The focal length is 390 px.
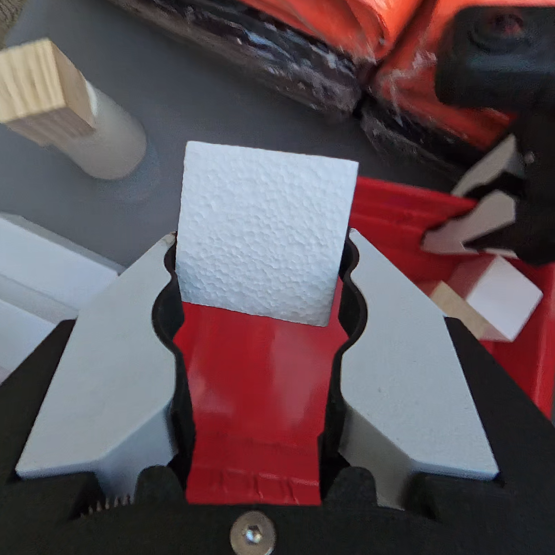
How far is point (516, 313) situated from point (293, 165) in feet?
0.876

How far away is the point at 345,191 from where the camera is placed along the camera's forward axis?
111 millimetres

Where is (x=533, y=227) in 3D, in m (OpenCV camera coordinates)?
(0.132, -0.027, 0.204)

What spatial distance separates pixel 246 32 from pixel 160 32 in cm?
17.3

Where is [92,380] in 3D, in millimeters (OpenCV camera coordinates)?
(-37, 20, 76)

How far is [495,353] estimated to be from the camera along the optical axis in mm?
343

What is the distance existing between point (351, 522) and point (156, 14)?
14.77 inches

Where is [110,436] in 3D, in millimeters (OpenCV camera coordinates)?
(-29, 27, 66)

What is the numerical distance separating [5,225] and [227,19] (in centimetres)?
27.7

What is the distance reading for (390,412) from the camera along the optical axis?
7.1 centimetres

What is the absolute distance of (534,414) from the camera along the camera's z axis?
0.235 feet

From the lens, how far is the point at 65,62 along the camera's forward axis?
0.285m

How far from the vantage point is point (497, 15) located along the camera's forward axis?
0.508 ft

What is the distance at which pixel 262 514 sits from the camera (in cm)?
5.3

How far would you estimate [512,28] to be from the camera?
0.153 m

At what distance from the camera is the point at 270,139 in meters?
0.413
